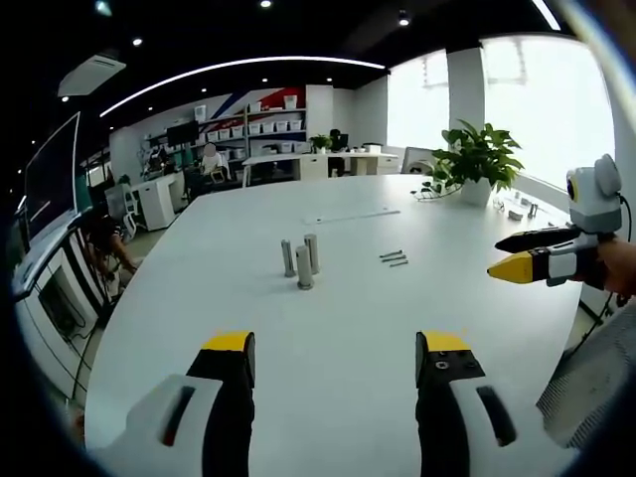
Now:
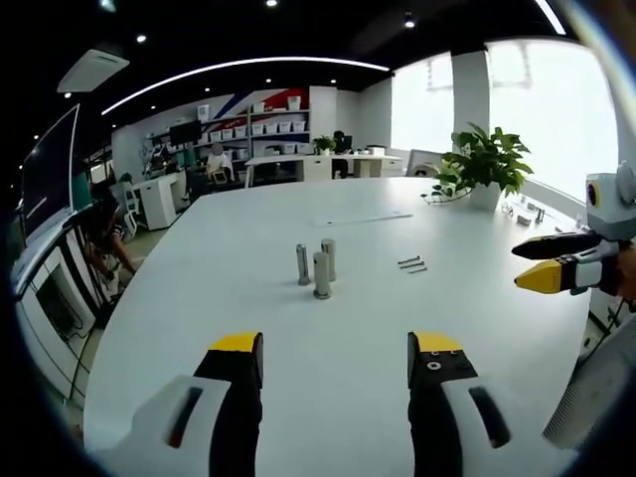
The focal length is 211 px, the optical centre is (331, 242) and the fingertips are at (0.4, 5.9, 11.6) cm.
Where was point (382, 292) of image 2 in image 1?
[363, 284]
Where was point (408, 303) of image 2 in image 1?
[389, 294]
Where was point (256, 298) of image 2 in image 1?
[247, 291]
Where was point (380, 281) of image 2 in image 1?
[364, 274]
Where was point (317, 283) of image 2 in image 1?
[300, 275]
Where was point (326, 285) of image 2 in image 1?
[308, 277]
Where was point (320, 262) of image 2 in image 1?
[302, 256]
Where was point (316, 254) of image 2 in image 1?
[298, 248]
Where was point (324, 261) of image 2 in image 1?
[305, 255]
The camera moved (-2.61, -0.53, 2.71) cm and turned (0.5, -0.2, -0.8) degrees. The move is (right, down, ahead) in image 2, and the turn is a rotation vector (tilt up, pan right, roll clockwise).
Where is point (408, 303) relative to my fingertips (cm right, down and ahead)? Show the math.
In image 1: (389, 294)
Lens distortion: too large to triangulate
Estimated depth ≈ 27.3 cm
Right of the camera ≈ 10.9 cm
Down from the camera ≈ 8.6 cm
Offset = (right, down, depth) - fingertips = (10.9, 8.6, 27.3) - (0.4, 5.9, 11.6) = (10.5, 2.7, 15.7) cm
Between the fingers? no
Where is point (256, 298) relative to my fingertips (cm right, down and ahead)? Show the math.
In image 1: (247, 291)
Lens distortion: small
Corrected for the turn = (247, 291) rotated by (-0.5, 0.2, 0.8) degrees = (247, 292)
Disparity in x = 247 - 256 = -9 px, too small to triangulate
Estimated depth ≈ 28.3 cm
Right of the camera ≈ -10.7 cm
Down from the camera ≈ 8.1 cm
Offset = (right, down, depth) - fingertips = (-10.7, 8.1, 28.3) - (0.4, 5.9, 11.6) = (-11.1, 2.2, 16.7) cm
Between the fingers? no
